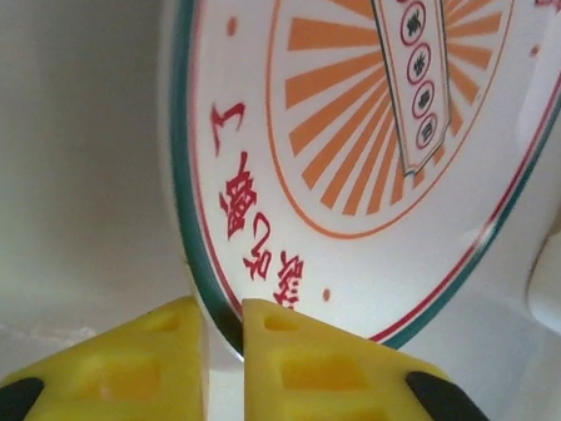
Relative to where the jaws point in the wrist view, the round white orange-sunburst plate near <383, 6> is 50 mm up.
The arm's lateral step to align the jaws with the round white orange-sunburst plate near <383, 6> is 39 mm right.
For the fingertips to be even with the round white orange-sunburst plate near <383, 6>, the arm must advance 53 mm.
